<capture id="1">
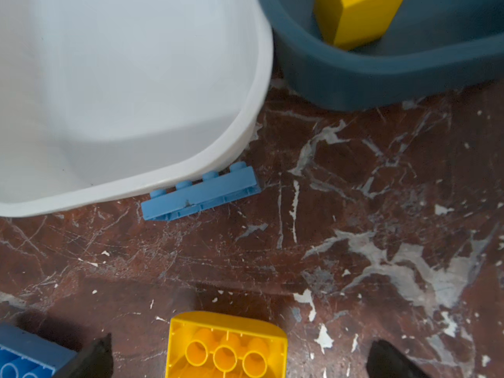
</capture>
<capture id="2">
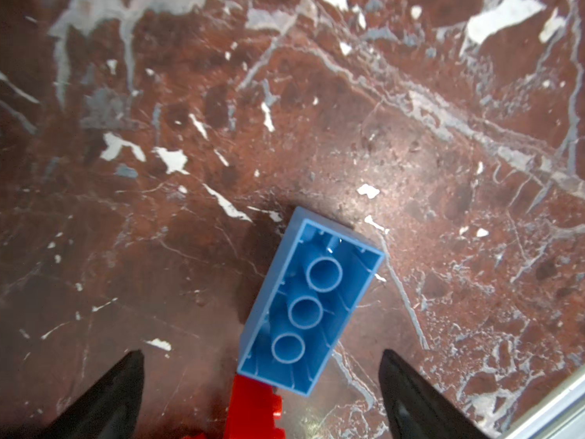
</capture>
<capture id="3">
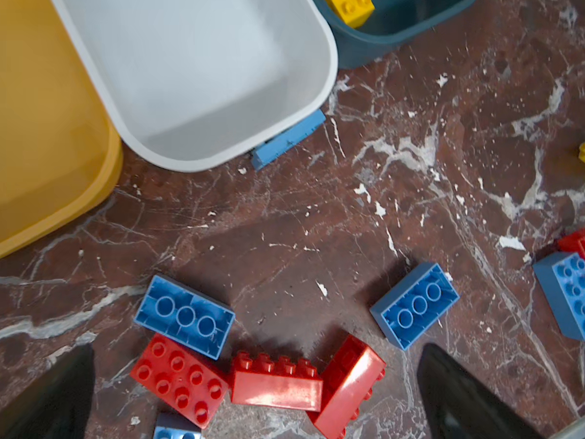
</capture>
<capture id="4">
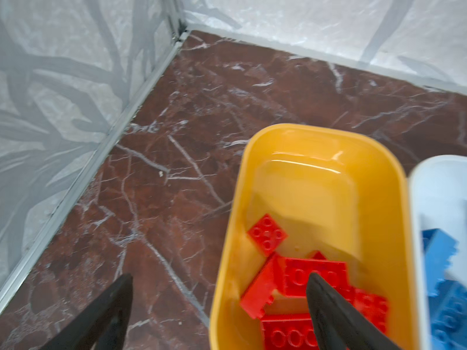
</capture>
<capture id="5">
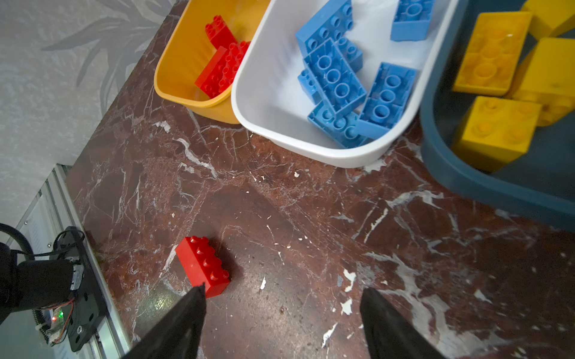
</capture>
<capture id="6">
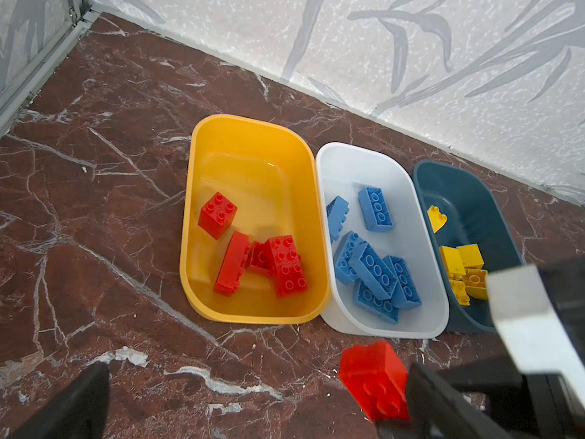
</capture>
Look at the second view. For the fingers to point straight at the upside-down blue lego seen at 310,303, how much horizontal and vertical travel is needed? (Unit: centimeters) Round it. 2 to the right, 1 up
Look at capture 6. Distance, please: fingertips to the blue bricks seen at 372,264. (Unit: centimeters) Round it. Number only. 33
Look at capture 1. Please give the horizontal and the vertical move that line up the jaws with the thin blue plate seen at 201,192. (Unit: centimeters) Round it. 2 to the left, 3 up
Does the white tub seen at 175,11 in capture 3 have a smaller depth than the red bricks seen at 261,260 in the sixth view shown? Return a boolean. true
